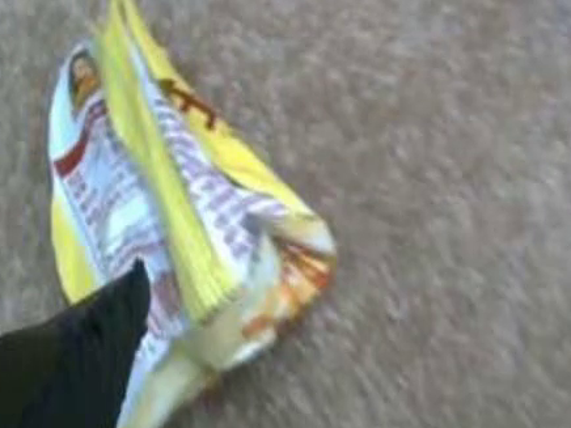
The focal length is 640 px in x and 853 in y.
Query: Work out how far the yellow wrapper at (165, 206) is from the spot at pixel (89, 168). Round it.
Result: Around 3 cm, point to point.
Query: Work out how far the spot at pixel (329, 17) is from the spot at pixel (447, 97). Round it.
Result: Around 5 cm, point to point.
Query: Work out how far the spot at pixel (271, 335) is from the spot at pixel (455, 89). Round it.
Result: Around 9 cm, point to point.
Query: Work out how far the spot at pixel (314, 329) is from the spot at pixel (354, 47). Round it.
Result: Around 8 cm, point to point.
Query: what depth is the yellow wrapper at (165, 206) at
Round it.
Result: Around 17 cm.
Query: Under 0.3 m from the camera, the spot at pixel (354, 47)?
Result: yes
